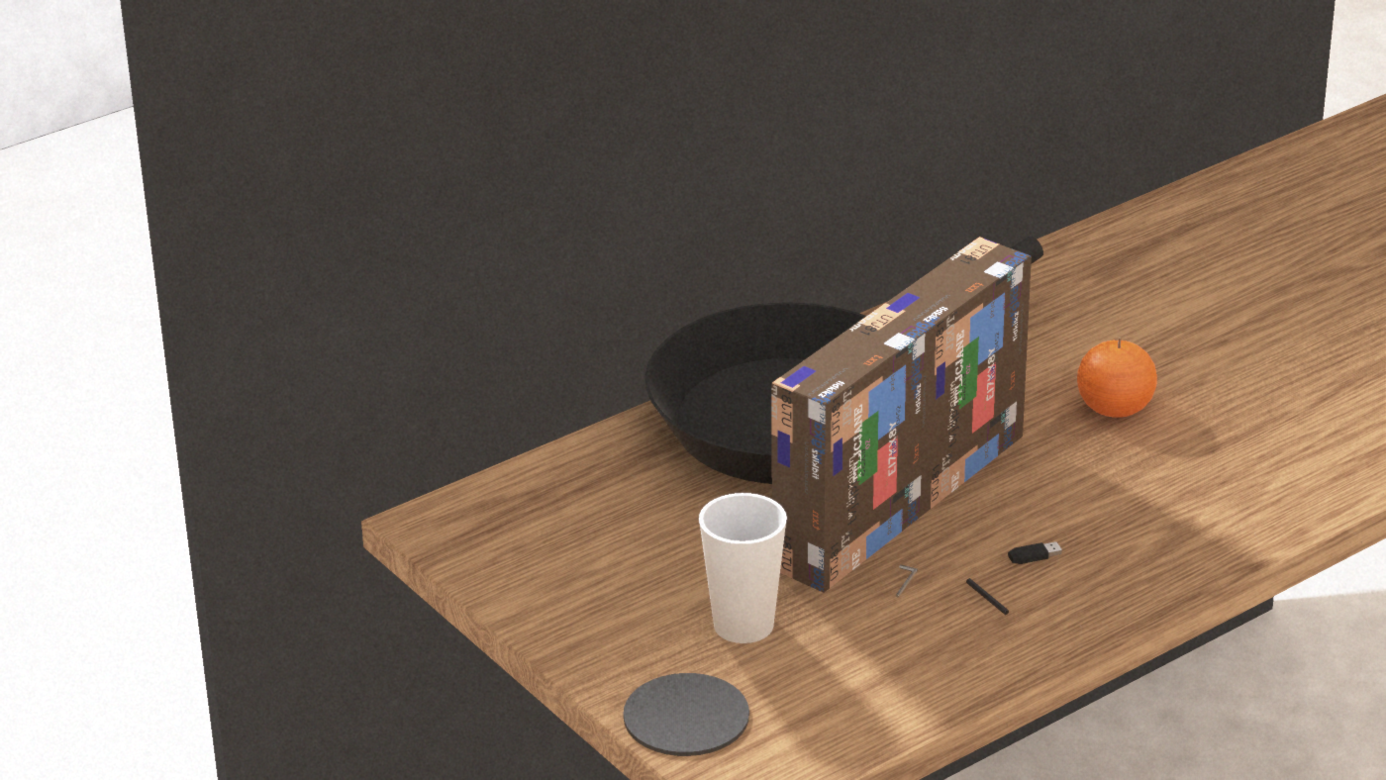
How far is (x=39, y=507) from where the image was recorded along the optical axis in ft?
13.99

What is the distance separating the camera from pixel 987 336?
2589 mm

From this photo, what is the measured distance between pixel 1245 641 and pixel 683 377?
144.2 cm

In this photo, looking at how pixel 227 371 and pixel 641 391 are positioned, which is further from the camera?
pixel 641 391

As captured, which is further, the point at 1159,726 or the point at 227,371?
the point at 1159,726

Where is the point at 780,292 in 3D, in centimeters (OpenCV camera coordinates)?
(8.8, -9.8, 323.1)

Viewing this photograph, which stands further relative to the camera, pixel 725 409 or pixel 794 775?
pixel 725 409

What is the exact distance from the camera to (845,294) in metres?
3.29

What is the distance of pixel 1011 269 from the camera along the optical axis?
258.4cm

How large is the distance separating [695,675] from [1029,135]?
1.11m

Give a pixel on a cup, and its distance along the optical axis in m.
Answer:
(742, 563), 2.415 m

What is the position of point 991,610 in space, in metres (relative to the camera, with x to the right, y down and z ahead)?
(0.233, 0.172, 2.496)

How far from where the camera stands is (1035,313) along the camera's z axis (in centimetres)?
286.6

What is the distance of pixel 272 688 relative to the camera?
3.04 metres

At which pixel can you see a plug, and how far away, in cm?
[1034,552], 254.7 cm

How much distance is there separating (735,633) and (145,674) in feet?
5.46

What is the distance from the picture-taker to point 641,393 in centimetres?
317.2

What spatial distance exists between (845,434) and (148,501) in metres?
2.00

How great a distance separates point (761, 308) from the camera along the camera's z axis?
2.80 meters
